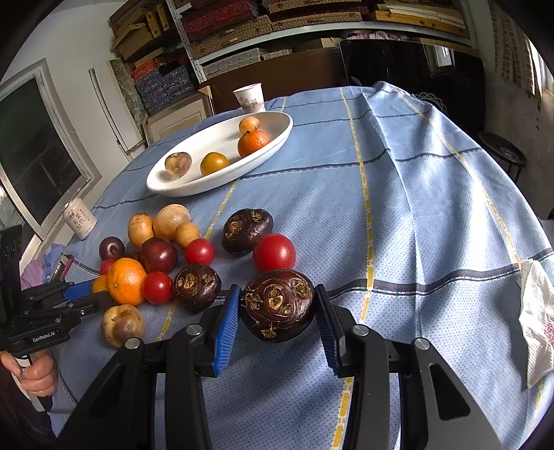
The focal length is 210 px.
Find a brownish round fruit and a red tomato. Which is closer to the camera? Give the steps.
Brownish round fruit: at (277, 305), depth ≈ 10.5 cm
Red tomato: at (274, 252), depth ≈ 14.4 cm
Comparison: 10.5 < 14.4
Closer: brownish round fruit
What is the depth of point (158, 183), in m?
0.299
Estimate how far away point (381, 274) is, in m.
0.127
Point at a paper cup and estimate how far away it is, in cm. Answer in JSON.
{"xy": [249, 96], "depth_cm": 43.4}
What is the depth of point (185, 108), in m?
1.179
